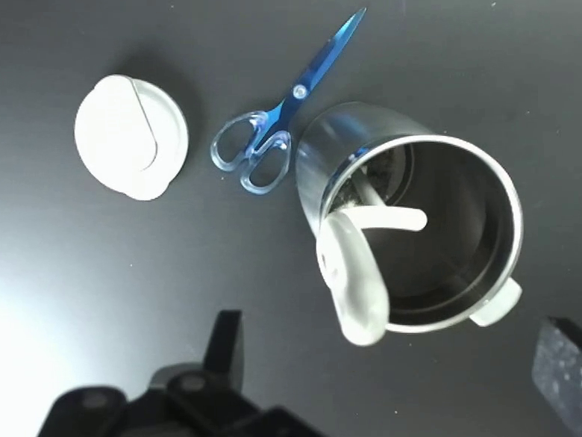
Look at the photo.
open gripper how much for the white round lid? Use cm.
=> 8.8 centimetres.
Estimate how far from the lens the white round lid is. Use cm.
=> 42.1 centimetres.
